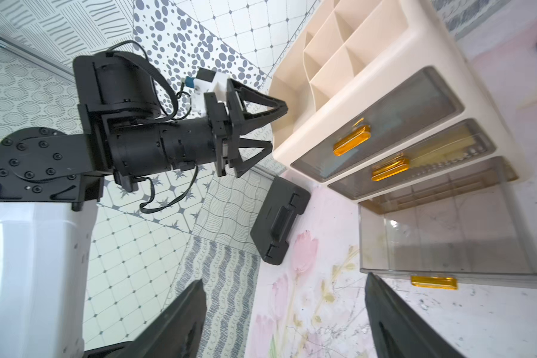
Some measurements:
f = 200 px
Along the tool's pointing axis, how far past the tip is the bottom drawer near <444, 228>? 6.9 in
How far is the bottom drawer near <444, 228> laterally from where the fingertips are? right 9.4 in
